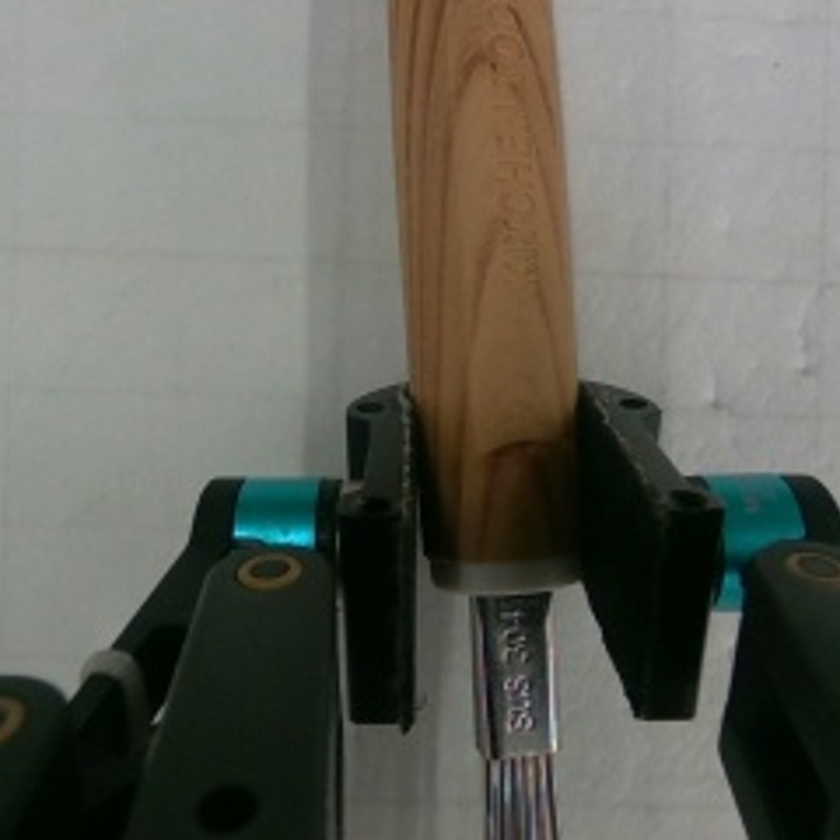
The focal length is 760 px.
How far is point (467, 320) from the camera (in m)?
0.08
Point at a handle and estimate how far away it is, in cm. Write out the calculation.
Location: (474, 96)
Endpoints: (408, 299), (569, 290)
Span in the image = sqrt((569 - 408)^2 + (299 - 290)^2) = 161 px
Real span: about 1.7 cm
Depth = focal length * real span / span in the image = 760 * 1.7 / 161 = 8.0 cm
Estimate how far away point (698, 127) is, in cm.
12.3
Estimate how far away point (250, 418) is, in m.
0.12
